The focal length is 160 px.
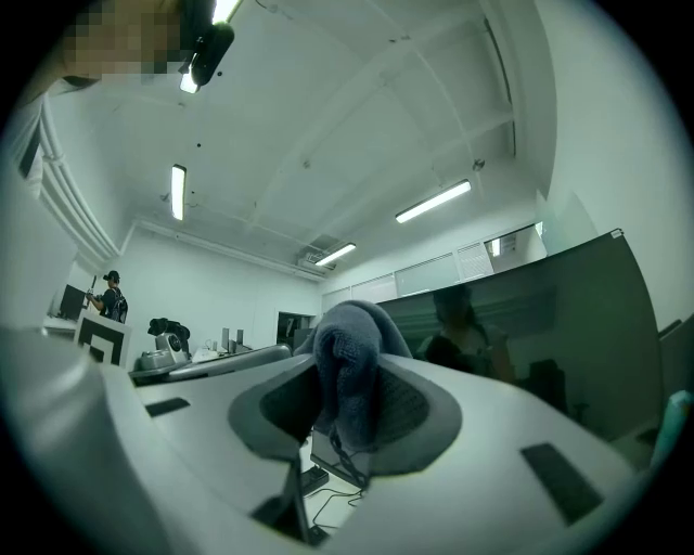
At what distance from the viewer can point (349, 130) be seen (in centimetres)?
176.4

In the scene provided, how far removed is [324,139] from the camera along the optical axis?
186.0 cm

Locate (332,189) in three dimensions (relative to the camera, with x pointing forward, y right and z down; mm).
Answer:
(2746, -241, -1531)

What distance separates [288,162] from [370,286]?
276.2 cm

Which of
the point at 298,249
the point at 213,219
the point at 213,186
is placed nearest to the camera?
the point at 213,186

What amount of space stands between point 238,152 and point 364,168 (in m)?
1.954

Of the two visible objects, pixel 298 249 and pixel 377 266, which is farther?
pixel 298 249

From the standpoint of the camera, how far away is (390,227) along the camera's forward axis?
3.458 m

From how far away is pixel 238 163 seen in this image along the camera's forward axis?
1.946 m

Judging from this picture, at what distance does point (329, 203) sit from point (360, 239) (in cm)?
133.8

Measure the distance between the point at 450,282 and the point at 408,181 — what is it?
1.884 meters

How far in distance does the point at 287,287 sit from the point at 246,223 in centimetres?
189.0

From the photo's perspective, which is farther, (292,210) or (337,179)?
(292,210)

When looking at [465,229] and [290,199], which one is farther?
[290,199]

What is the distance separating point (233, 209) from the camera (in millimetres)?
2806

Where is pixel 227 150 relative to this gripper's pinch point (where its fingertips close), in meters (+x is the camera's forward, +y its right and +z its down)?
(1.595, -1.696, -1.838)

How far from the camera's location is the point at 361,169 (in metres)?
2.384

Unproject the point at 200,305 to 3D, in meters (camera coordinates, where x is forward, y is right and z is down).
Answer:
(2.693, -3.007, 0.641)

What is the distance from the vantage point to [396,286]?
306.8cm

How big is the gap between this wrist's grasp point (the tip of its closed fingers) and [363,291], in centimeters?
356.5

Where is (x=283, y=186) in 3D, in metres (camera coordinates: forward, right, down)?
(2.564, -1.086, -1.525)

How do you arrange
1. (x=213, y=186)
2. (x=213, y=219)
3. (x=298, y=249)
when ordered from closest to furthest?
(x=213, y=186), (x=213, y=219), (x=298, y=249)

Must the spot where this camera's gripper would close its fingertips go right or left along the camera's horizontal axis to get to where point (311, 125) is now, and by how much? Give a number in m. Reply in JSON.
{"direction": "left", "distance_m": 0.388}

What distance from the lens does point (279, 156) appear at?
1.988 metres

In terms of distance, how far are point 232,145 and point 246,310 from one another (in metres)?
3.200

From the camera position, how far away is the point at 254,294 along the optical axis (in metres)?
3.562

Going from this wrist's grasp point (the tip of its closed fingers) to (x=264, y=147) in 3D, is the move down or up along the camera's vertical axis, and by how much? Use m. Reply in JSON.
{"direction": "up", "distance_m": 1.821}
